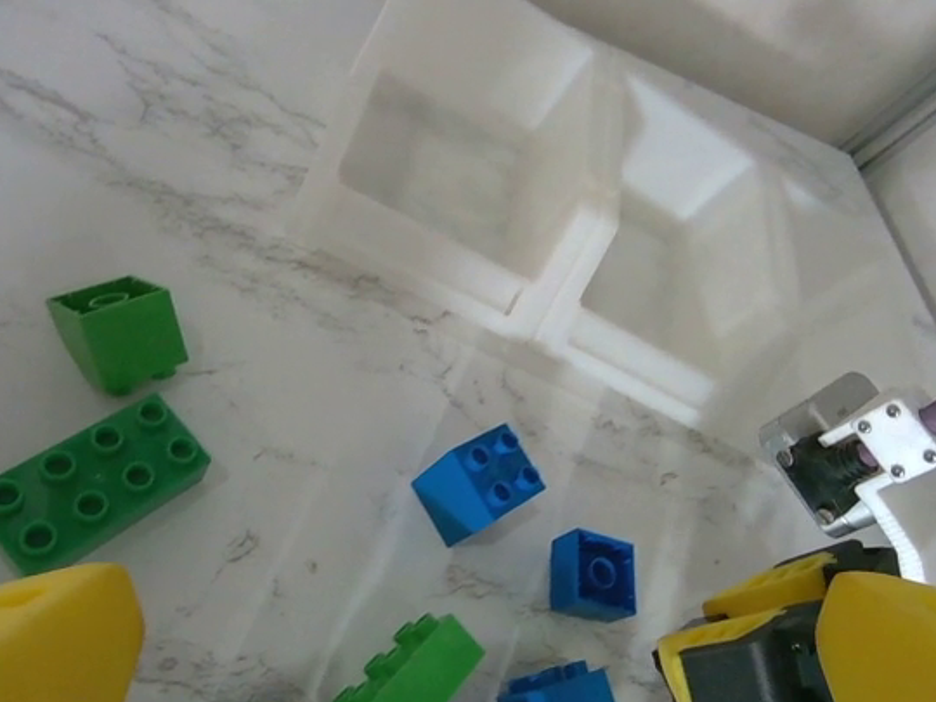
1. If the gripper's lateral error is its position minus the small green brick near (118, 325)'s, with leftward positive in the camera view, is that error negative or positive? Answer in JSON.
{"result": "negative"}
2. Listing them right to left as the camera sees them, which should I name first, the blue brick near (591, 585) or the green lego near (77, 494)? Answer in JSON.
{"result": "the blue brick"}
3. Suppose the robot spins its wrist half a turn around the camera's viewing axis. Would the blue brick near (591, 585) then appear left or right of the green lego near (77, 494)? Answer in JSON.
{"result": "left"}
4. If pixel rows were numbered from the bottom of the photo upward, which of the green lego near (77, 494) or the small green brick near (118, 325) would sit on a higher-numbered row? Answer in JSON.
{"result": "the small green brick"}
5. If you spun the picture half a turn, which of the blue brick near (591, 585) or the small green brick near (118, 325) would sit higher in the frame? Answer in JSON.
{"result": "the blue brick"}
